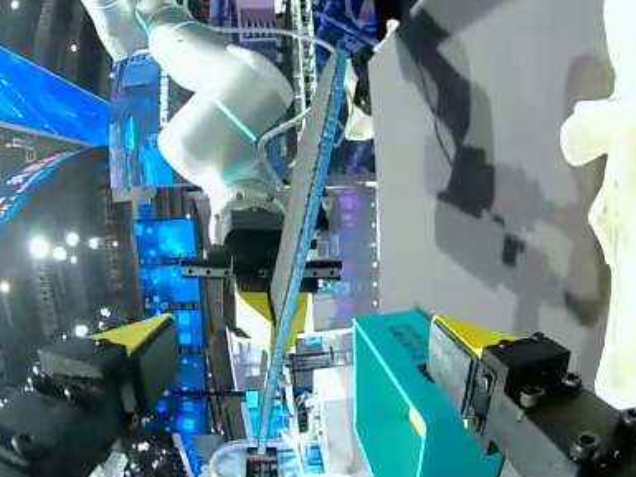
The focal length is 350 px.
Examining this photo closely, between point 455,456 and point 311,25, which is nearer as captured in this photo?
point 455,456

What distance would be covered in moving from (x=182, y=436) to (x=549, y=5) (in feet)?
25.929

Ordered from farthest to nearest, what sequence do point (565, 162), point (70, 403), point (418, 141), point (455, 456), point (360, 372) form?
1. point (360, 372)
2. point (418, 141)
3. point (455, 456)
4. point (565, 162)
5. point (70, 403)

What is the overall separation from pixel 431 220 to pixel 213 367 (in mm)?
7014

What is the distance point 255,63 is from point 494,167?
332 mm

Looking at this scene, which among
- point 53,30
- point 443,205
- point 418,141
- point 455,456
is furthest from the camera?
point 53,30

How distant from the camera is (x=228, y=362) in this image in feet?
22.002

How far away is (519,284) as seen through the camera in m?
0.376

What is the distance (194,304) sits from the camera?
647.0 centimetres

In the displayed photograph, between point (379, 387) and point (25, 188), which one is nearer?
point (379, 387)

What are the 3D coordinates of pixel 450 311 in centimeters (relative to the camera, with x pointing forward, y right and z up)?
(56.6, 22.6, -13.0)

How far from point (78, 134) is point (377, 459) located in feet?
17.147

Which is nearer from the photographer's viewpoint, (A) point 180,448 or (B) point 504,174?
(B) point 504,174

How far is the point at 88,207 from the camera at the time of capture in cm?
514.1

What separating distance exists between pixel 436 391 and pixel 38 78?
16.785 feet

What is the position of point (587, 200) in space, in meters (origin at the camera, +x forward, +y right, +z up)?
(0.257, 0.254, 0.027)

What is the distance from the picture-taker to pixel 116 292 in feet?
19.597

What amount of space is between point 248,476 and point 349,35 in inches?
242.74

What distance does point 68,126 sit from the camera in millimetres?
3767

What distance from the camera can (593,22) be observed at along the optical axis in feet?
0.631

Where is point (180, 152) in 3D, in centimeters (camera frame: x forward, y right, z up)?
(37.4, -15.9, 9.6)

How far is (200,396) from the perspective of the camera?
6.457 meters

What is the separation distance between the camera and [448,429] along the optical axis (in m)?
0.349
